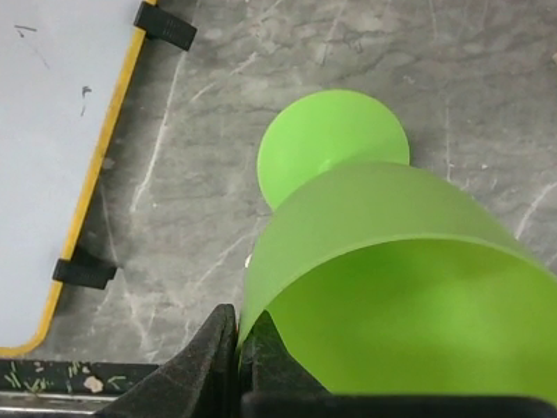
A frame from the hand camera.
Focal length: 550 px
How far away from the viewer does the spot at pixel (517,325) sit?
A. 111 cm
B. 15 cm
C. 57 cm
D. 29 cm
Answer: B. 15 cm
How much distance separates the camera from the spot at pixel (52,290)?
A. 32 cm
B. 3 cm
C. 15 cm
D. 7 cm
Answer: A. 32 cm
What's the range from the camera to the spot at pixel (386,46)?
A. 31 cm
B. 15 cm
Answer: A. 31 cm
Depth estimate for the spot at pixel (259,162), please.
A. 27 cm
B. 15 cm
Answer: A. 27 cm
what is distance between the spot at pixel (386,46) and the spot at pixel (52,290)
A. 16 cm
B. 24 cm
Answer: B. 24 cm
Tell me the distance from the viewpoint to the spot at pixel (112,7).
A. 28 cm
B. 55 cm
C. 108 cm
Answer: A. 28 cm
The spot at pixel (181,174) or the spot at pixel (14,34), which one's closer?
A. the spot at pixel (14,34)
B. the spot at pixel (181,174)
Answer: A. the spot at pixel (14,34)
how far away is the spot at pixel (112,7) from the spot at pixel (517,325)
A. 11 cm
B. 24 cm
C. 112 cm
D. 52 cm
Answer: B. 24 cm
